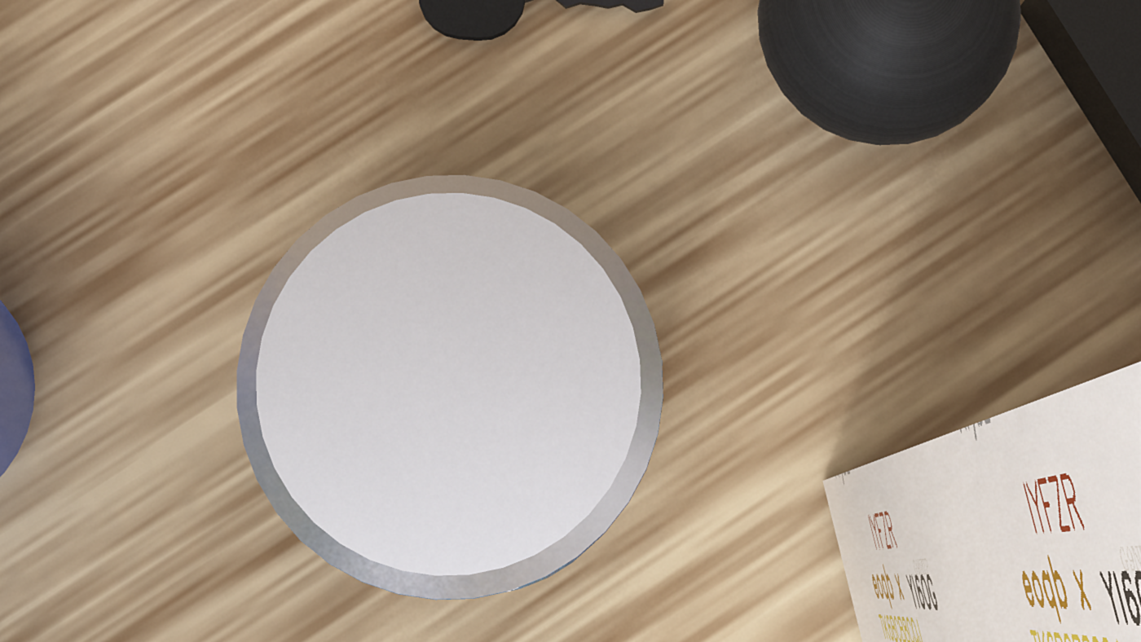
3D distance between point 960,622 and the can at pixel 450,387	9 centimeters
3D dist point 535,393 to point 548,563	3 centimeters
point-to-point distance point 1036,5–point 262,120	18 centimeters
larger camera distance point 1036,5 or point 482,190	point 1036,5
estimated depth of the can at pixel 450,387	34 centimeters
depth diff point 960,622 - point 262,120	-13 centimeters
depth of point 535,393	34 centimeters
